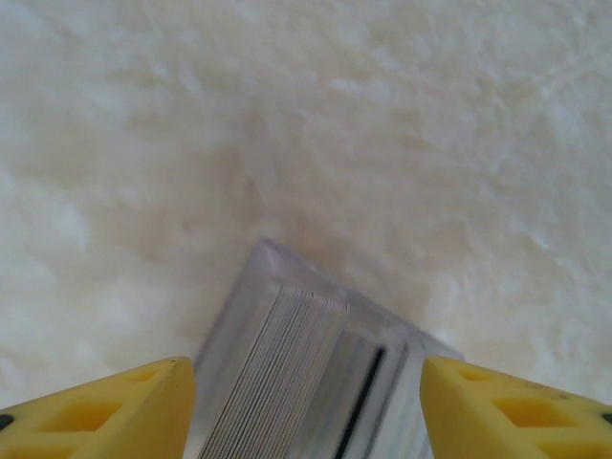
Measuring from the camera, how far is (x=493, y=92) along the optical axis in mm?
243

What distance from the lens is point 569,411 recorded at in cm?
6.4

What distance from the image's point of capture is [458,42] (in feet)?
0.783

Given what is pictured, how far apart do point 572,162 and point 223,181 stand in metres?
0.239

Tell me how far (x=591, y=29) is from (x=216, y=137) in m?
0.306

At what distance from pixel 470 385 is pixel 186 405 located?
64 millimetres

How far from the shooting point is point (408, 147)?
213mm

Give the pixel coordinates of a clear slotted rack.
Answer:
(306, 373)

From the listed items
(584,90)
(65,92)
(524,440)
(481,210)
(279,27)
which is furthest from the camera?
(584,90)

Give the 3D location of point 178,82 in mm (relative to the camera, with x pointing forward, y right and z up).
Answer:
(175, -60, 71)

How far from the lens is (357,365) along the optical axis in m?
0.182

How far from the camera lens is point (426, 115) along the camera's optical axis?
22.1cm

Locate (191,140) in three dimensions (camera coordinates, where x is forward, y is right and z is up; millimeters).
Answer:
(173, -53, 43)

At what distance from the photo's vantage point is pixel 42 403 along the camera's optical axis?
0.223ft

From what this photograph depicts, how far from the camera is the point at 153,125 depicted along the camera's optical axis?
16.8 cm

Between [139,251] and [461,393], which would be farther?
[139,251]

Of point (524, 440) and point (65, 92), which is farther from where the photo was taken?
point (65, 92)

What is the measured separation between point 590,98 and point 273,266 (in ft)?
0.892
